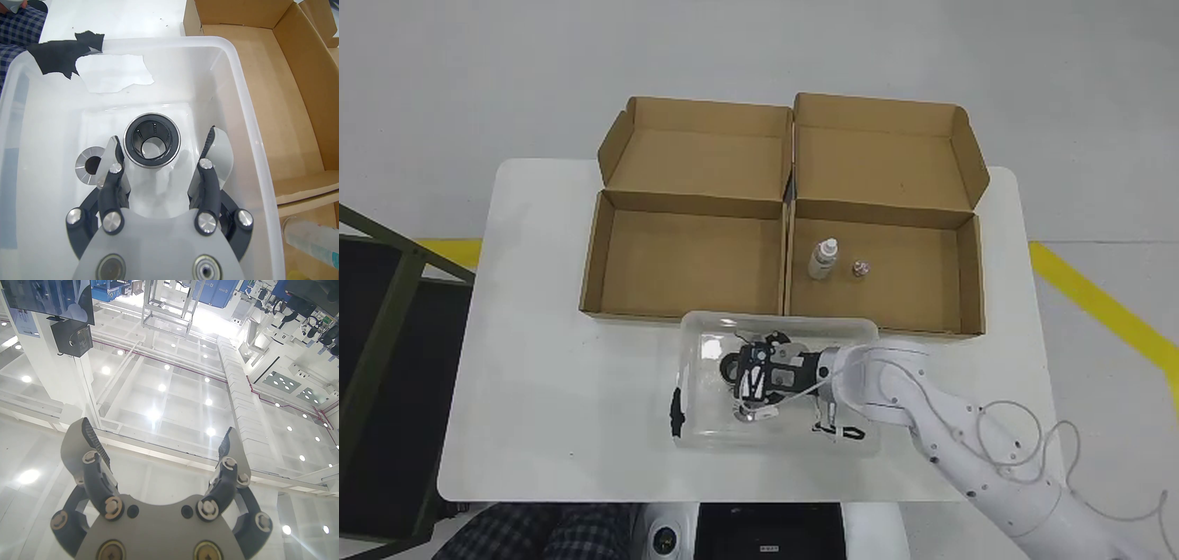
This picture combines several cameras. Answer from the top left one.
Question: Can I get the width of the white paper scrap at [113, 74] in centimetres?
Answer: 7.2

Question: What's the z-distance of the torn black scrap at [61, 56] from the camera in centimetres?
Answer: 10.6

